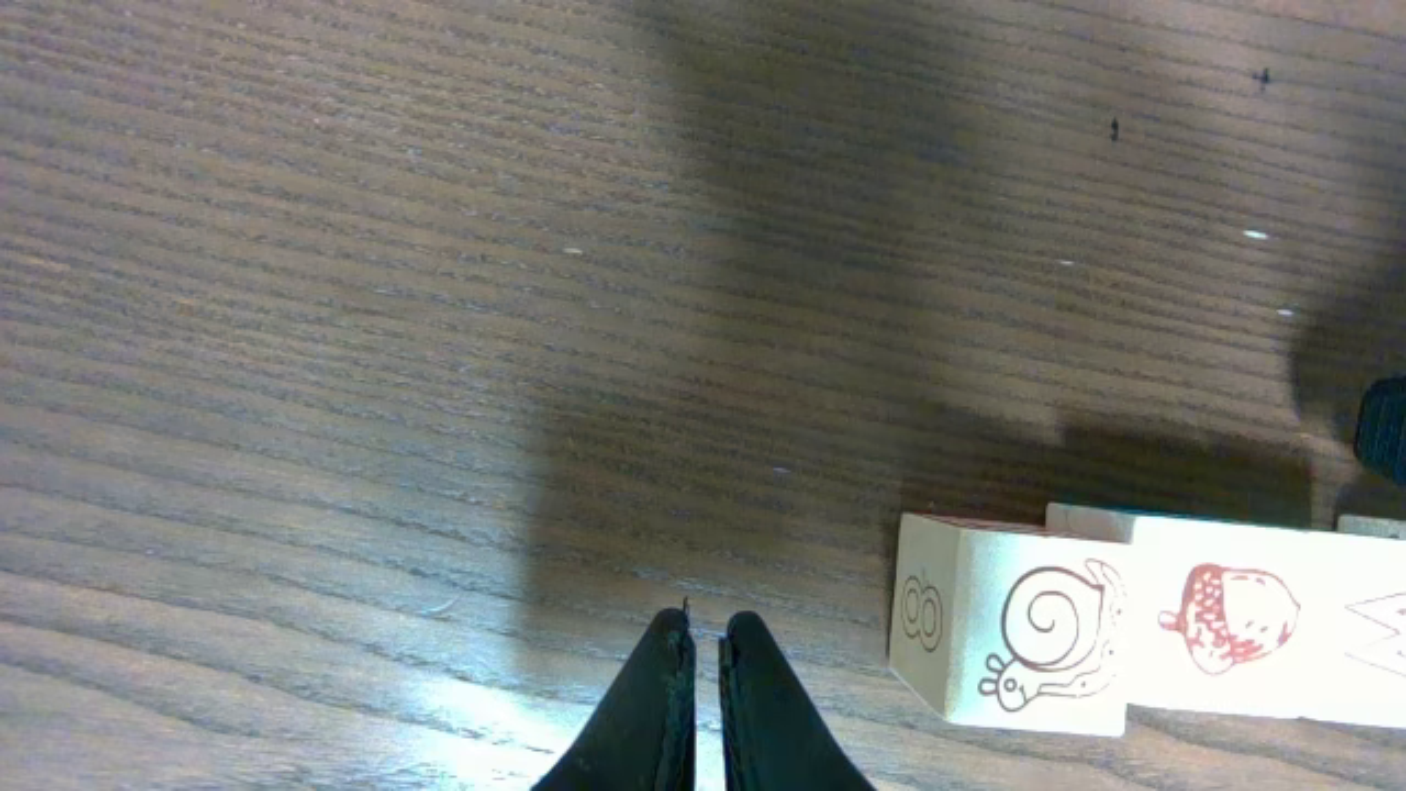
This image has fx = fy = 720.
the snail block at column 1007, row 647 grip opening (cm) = 4
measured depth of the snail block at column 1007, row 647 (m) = 0.11
